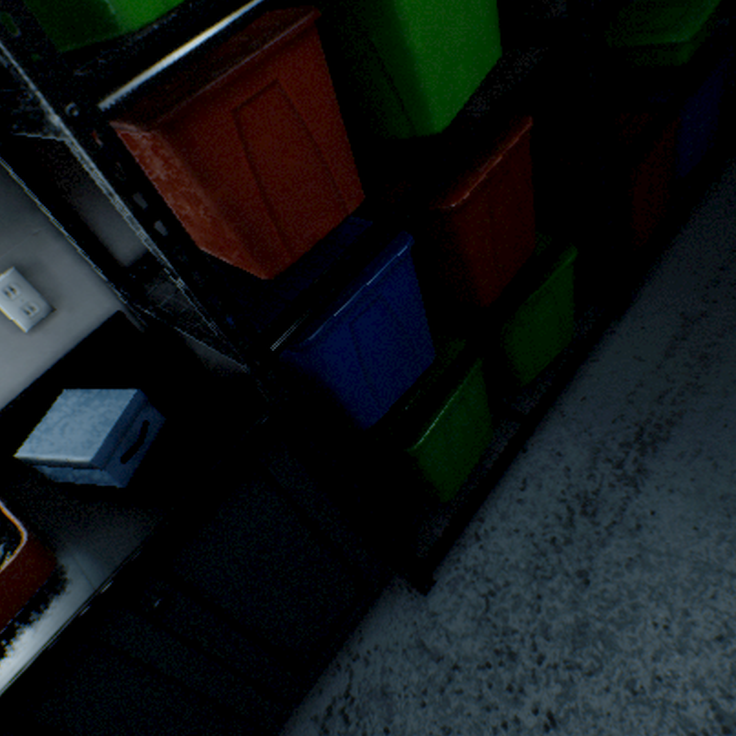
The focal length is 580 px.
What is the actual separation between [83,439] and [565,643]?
1218mm

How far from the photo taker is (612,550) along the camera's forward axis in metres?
1.58

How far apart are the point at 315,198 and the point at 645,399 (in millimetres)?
1283

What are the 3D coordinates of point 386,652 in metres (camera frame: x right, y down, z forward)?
(0.05, 0.77, 1.64)

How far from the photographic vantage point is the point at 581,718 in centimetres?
138

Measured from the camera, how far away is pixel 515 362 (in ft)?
5.98

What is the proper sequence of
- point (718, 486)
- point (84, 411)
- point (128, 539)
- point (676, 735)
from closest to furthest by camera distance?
point (128, 539)
point (84, 411)
point (676, 735)
point (718, 486)

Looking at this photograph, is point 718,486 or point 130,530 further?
point 718,486

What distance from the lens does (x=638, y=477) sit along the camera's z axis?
1.68 m

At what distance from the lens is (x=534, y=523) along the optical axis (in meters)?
1.71

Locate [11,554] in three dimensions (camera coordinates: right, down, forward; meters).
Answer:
(-0.59, 0.30, 0.99)

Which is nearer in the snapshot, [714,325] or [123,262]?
[123,262]

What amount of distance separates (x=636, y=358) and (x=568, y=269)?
0.44 m

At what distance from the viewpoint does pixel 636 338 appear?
1.99 m

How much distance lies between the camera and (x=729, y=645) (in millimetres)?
1358

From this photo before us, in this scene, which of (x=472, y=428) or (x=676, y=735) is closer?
(x=676, y=735)

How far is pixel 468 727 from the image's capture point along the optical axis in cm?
145

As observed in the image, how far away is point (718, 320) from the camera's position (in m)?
1.92

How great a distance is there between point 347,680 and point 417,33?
159cm

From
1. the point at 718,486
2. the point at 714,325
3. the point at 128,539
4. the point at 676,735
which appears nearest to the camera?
the point at 128,539

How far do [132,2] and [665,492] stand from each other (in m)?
1.66

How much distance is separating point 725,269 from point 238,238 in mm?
1801

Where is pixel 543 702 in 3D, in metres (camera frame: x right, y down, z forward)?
(0.41, 0.78, 1.43)
